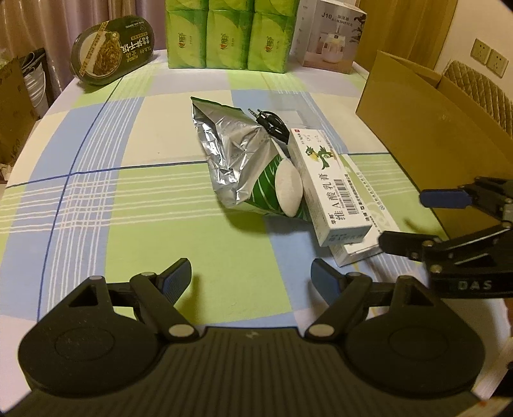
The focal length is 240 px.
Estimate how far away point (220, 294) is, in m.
0.176
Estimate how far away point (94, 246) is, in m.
0.183
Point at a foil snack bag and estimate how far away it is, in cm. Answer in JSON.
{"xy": [252, 174], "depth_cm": 19.7}
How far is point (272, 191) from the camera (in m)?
0.197
